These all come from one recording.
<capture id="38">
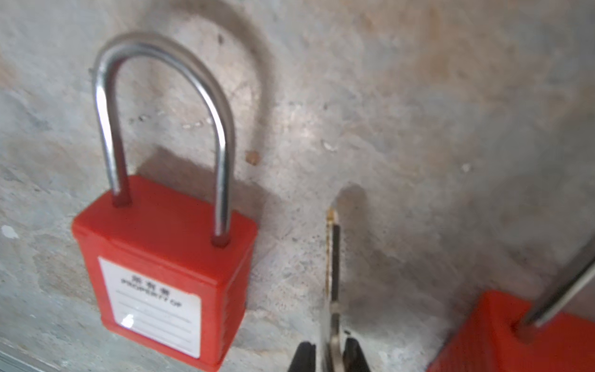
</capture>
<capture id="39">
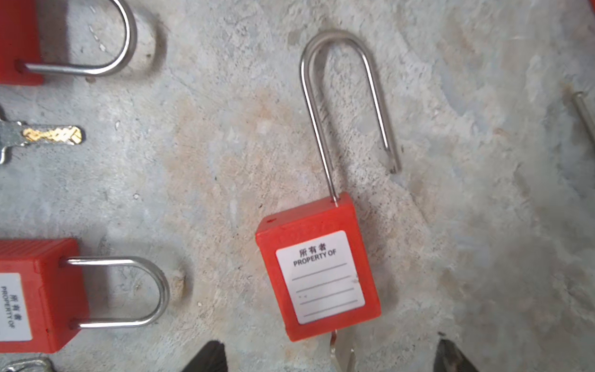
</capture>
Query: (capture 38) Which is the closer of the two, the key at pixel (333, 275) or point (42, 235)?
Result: key at pixel (333, 275)
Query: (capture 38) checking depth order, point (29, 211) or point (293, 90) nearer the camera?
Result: point (293, 90)
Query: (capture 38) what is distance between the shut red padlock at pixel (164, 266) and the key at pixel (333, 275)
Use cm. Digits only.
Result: 3.9
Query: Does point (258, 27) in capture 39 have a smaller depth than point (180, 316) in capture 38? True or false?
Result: False
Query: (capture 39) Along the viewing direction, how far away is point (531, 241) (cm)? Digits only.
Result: 13.6
